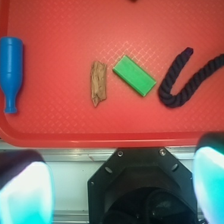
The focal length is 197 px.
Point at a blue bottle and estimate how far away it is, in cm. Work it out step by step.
Pixel: (10, 71)
Endpoints: (10, 36), (10, 113)
Size in pixels = 113 - 36 = 77 px
Actual size ≈ 10.9 cm
Depth = focal length × actual size / size in pixels = 197 × 10.9 / 77 = 27.9 cm
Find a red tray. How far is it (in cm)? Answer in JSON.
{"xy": [63, 31], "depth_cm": 29.7}
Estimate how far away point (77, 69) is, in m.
0.293
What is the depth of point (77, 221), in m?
0.278
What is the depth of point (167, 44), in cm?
29.9
